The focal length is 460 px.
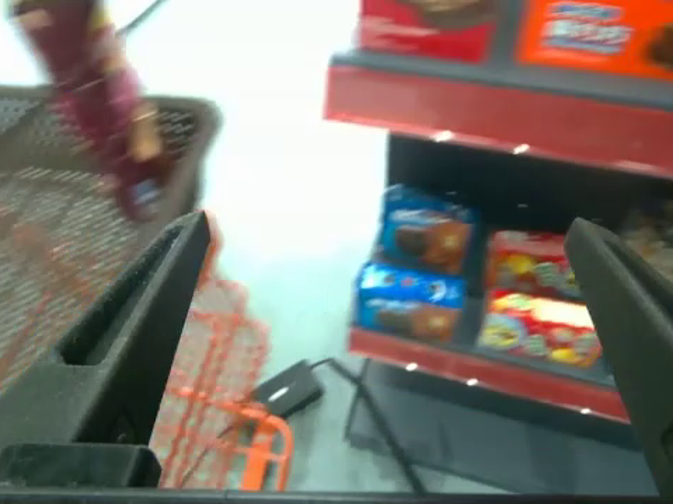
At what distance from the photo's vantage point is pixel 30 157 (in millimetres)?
454

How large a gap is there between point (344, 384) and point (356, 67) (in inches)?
33.12

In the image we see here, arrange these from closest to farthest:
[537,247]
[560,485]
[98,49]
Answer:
[98,49] < [537,247] < [560,485]

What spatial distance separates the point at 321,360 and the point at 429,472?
0.339 m

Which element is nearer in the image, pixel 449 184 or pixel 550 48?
pixel 550 48

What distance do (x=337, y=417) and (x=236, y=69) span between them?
145.6cm

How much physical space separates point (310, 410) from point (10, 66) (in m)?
1.524

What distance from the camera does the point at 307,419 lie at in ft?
3.320

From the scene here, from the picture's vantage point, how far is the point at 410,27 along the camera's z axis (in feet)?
1.066

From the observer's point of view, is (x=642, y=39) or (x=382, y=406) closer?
(x=642, y=39)

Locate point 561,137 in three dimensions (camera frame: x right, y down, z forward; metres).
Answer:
(0.158, -0.080, 0.324)

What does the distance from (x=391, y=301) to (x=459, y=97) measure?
0.327 metres

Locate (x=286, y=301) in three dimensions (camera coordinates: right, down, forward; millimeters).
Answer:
(-130, 132, 1219)

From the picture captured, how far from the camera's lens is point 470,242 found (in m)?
0.683

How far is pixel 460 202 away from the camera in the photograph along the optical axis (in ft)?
2.207

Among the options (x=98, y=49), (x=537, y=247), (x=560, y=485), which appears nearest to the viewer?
(x=98, y=49)

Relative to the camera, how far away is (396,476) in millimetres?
933

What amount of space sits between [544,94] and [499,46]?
46 millimetres

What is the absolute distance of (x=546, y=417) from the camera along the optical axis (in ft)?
3.028

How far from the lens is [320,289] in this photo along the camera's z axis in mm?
1244

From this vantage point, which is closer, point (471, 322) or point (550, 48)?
point (550, 48)

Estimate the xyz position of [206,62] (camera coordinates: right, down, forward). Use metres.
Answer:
(-0.527, -0.771, 1.916)

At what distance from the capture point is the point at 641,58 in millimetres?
306
